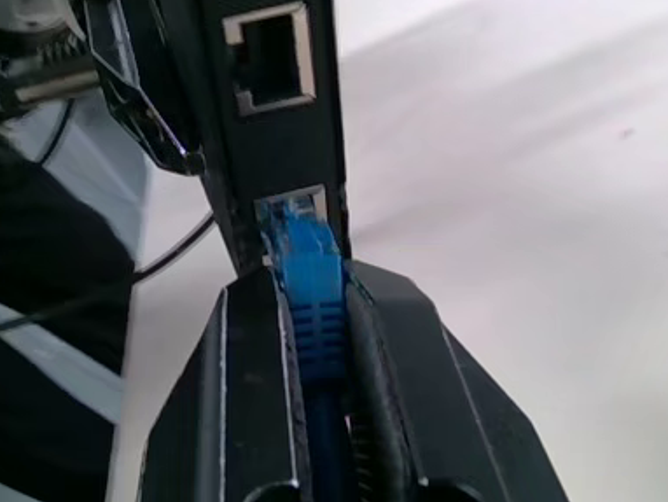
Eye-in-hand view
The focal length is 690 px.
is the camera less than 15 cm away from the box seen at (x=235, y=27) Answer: Yes
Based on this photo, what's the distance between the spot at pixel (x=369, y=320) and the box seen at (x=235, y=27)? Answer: 4.8 cm
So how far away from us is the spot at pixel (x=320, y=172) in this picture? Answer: 11.2 cm
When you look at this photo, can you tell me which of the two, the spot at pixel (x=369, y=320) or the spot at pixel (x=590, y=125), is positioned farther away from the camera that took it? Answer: The spot at pixel (x=590, y=125)
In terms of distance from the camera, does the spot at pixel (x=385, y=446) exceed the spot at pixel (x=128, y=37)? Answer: No
